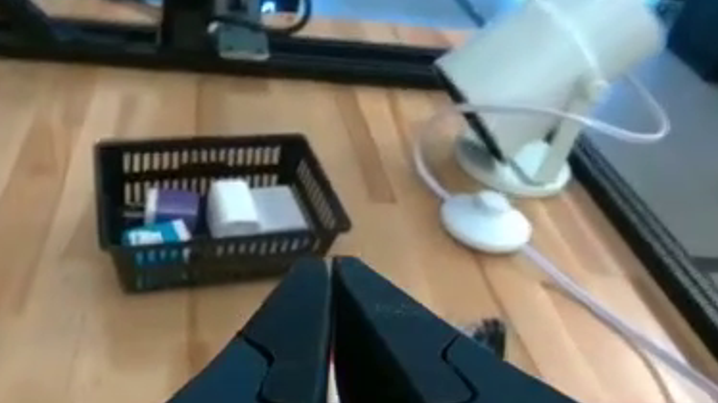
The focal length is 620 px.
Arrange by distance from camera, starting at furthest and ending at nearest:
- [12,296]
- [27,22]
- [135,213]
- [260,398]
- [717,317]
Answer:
[27,22]
[717,317]
[135,213]
[12,296]
[260,398]

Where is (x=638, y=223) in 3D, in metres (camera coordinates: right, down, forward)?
(0.223, 0.017, 0.537)

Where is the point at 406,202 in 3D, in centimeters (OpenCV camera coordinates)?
(3.7, 0.1, 52.3)

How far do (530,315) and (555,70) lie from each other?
7.35 inches

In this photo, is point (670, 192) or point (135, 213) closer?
point (135, 213)

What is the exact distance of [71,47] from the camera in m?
0.59

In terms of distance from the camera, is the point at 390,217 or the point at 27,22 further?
the point at 27,22

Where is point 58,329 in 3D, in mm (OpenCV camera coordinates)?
(-178, 76, 353)

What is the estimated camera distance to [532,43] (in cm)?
49.8

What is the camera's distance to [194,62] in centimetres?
62.6

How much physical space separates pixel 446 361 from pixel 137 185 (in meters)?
0.41

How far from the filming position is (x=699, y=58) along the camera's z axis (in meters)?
3.22

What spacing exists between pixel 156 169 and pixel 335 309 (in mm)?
383

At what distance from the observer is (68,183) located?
1.498ft

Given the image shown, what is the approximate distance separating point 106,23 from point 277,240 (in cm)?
39.3

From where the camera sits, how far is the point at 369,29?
2.595 feet

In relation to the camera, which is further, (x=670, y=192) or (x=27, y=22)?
(x=670, y=192)

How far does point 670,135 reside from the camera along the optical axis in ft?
8.80

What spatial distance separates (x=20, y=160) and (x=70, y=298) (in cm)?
15.8

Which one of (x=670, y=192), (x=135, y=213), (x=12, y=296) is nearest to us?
(x=12, y=296)

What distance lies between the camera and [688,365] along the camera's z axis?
439 mm

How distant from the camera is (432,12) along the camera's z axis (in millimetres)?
2995

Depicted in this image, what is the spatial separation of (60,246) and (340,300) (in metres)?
0.37
